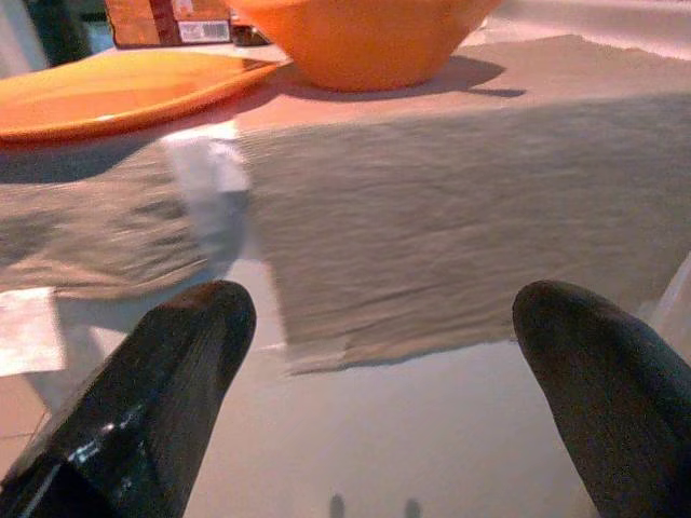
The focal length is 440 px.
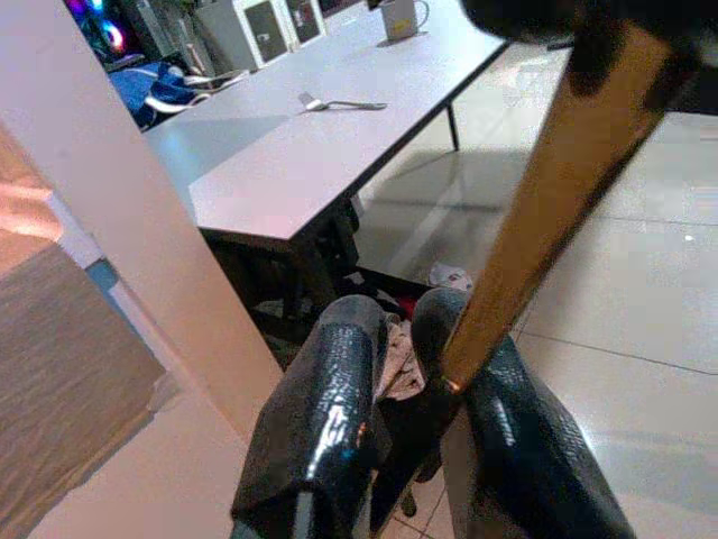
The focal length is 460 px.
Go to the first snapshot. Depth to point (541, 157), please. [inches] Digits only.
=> 10.5
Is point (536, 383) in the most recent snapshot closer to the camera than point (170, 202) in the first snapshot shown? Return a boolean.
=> true
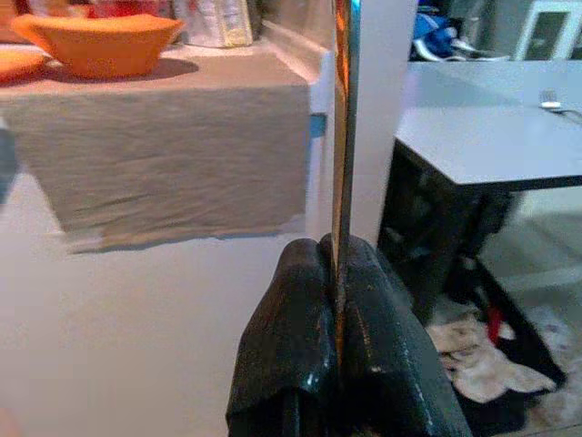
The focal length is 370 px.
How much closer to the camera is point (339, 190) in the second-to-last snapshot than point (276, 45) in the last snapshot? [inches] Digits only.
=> 6.5
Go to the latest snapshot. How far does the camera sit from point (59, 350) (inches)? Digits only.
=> 23.8
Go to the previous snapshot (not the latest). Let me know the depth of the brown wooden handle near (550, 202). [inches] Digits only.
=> 2.0
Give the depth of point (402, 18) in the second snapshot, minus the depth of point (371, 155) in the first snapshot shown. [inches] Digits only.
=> 30.8
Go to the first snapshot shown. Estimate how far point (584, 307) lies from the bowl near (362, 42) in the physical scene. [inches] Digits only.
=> 8.7
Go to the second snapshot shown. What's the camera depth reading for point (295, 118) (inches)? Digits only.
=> 31.1
